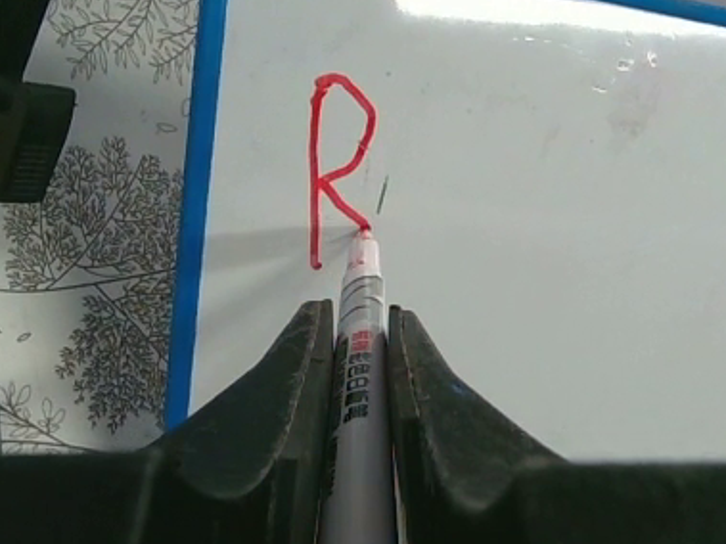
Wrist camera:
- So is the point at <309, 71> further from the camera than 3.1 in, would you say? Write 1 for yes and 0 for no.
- 1
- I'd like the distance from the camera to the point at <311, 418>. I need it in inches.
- 3.6 in.
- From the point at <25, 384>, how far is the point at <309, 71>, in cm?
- 11.3 cm.
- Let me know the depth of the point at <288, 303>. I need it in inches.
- 7.8 in.
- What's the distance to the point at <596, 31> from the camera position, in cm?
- 20.5 cm.
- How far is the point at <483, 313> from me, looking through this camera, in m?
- 0.230 m.
